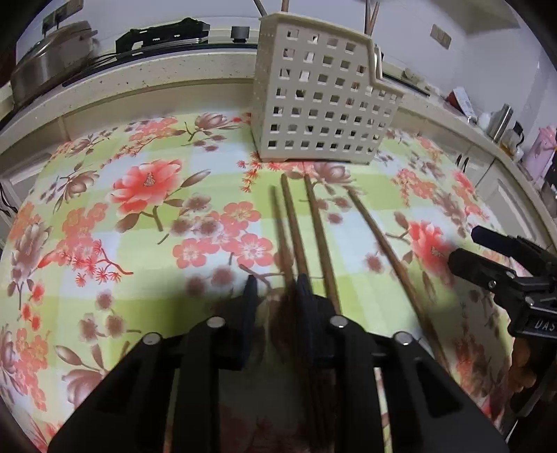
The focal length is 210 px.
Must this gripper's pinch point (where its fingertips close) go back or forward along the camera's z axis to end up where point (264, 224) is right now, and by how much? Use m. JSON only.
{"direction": "forward", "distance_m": 0.034}

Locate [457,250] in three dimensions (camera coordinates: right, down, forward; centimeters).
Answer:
(12.2, 1.4, 10.7)

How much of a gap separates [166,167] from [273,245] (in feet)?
0.449

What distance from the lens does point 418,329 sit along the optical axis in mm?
125

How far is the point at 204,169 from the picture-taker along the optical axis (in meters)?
0.195

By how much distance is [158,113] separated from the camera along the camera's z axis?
0.836 ft

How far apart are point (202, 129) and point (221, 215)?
153 millimetres

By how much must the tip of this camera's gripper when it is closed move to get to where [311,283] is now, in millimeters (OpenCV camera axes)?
(23, 1, 9)

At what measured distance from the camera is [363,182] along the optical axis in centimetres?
22.0

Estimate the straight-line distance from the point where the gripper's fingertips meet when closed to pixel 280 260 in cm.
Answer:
2.1

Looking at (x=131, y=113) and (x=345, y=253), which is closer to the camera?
(x=345, y=253)

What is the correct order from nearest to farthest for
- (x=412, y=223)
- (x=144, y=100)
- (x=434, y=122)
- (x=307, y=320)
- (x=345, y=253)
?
1. (x=307, y=320)
2. (x=345, y=253)
3. (x=412, y=223)
4. (x=144, y=100)
5. (x=434, y=122)

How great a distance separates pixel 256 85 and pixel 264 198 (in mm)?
128

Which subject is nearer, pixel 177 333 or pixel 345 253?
pixel 177 333

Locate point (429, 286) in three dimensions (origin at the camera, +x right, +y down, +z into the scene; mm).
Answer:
(133, 50, 149)

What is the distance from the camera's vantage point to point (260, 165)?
209 millimetres

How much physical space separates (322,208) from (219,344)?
0.145 metres

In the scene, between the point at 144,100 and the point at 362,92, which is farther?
the point at 144,100

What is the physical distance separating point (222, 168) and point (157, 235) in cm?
9.3

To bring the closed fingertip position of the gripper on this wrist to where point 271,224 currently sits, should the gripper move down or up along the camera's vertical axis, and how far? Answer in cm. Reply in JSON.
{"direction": "up", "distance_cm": 3.9}

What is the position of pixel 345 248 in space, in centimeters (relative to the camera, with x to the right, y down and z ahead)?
(5.3, 1.5, 16.1)

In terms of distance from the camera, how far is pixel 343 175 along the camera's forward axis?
0.725ft

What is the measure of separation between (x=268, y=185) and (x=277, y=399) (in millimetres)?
167

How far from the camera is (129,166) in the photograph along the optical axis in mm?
186

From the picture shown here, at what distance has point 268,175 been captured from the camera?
0.202 m

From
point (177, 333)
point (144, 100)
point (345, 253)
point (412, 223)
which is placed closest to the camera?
point (177, 333)

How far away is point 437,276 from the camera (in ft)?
0.516
